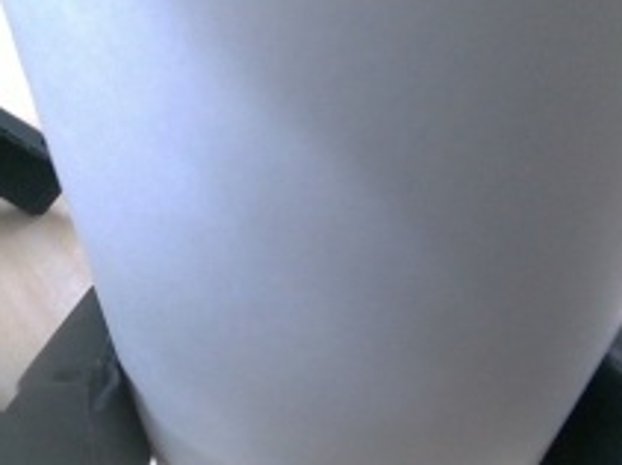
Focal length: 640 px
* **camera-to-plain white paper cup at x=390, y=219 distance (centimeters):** 4
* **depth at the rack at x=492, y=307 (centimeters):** No rack visible.
